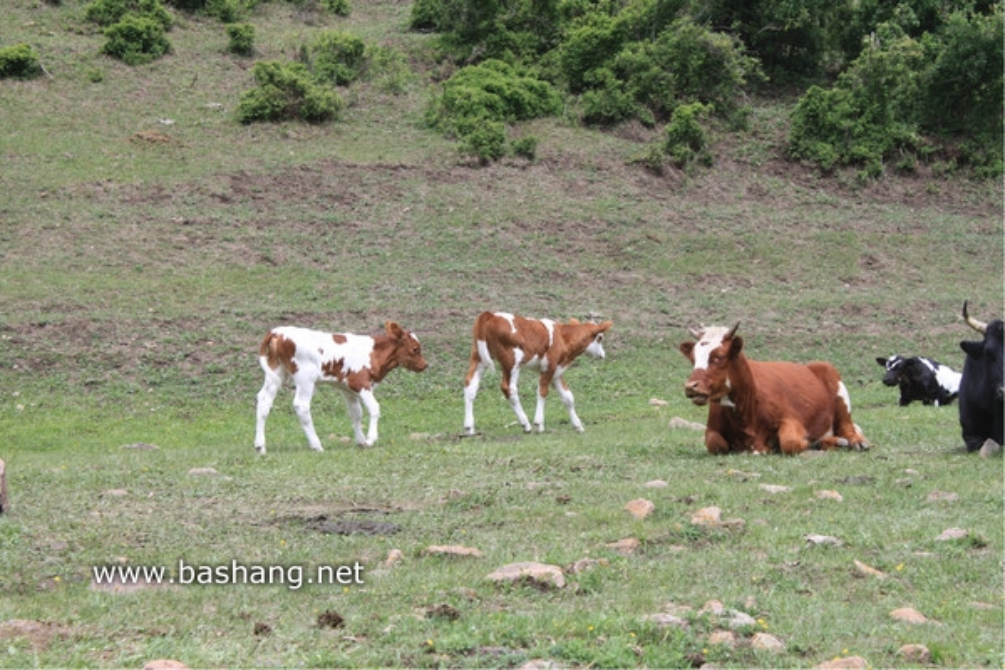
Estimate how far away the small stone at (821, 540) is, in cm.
928.9
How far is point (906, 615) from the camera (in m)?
7.590
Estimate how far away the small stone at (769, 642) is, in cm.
705.1
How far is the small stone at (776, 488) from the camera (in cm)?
1168.0
